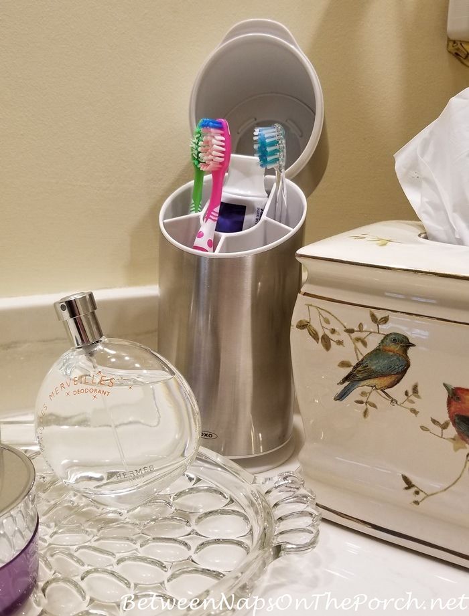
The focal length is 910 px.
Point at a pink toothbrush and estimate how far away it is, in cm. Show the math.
Location: (218, 170)
Endpoints: (206, 251), (218, 119)
Span in pixels = √((218 - 206)² + (251 - 119)²) = 133 px
Actual span ≈ 8.5 cm
Distance from the camera = focal length · actual span / span in pixels = 910 · 8.5 / 133 = 58.2 cm
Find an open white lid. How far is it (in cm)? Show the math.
Location: (265, 95)
Endpoints: (224, 38), (323, 173)
Span in pixels = √((323 - 224)² + (173 - 38)²) = 167 px
Actual span ≈ 12.0 cm
Distance from the camera = focal length · actual span / span in pixels = 910 · 12.0 / 167 = 65.4 cm
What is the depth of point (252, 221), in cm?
60.8
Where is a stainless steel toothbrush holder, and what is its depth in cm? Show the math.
Location: (232, 322)
Endpoints: (208, 179), (244, 456)
Span in pixels = √((244 - 208)² + (456 - 179)²) = 279 px
Actual span ≈ 17.9 cm
Distance from the camera = focal length · actual span / span in pixels = 910 · 17.9 / 279 = 58.4 cm
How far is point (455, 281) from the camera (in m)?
0.49
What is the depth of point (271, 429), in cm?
60.1
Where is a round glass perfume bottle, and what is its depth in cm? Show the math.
Location: (114, 415)
Endpoints: (64, 298), (149, 497)
Span in pixels = √((149 - 64)² + (497 - 298)²) = 216 px
Actual span ≈ 12.6 cm
Distance from the camera = focal length · actual span / span in pixels = 910 · 12.6 / 216 = 53.1 cm
